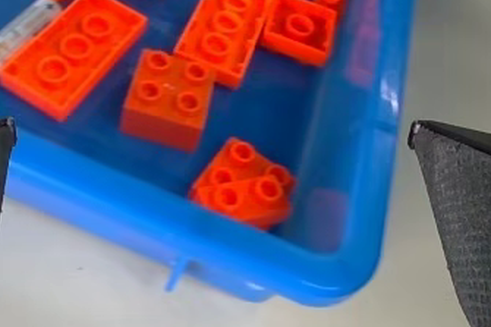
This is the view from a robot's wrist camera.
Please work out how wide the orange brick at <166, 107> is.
2.9 cm
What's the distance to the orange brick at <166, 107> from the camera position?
21.0 cm
